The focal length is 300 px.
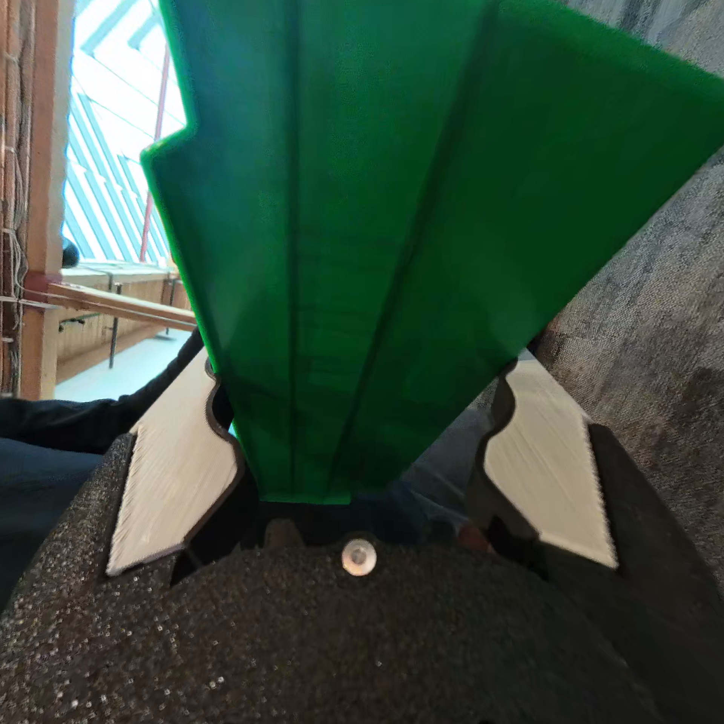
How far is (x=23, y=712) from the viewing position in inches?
1.55

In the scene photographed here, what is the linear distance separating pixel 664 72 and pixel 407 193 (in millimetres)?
44

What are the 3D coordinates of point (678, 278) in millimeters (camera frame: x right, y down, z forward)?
(846, -223, 811)

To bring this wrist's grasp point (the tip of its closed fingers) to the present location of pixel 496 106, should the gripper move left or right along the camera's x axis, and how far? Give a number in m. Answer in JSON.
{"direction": "right", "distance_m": 0.024}

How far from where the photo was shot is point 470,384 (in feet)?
0.377

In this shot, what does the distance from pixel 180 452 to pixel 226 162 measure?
0.066 meters

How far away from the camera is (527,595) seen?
4.7 cm

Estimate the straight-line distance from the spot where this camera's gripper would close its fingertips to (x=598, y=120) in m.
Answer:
0.111

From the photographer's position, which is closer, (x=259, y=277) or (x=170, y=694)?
(x=170, y=694)

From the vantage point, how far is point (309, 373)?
107 millimetres

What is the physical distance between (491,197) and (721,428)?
39.80 inches

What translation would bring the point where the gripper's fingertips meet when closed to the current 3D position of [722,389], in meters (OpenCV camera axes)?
(0.823, 0.077, 0.540)

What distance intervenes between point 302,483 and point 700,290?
1.088 meters

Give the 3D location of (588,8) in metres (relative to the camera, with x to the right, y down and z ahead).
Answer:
(0.961, -1.499, 1.289)

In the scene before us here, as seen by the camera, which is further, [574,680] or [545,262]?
[545,262]

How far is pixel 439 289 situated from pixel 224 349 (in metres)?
0.068

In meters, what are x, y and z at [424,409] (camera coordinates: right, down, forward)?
(0.026, 0.020, 0.127)

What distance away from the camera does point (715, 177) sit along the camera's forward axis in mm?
781

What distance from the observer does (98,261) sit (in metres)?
4.749

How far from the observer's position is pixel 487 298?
0.279 feet

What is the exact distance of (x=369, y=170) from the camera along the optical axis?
61 mm

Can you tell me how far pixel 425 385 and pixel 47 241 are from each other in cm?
382.1

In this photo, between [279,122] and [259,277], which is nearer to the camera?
[279,122]

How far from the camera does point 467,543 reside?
0.422m

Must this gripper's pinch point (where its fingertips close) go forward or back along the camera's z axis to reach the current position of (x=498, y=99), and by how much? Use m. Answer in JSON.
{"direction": "back", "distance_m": 0.100}
